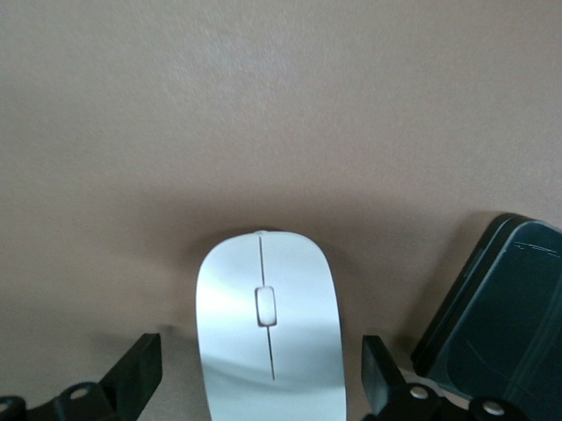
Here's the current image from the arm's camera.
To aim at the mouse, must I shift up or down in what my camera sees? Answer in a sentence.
To point straight at the mouse, the robot's hand shifts in its camera picture up.

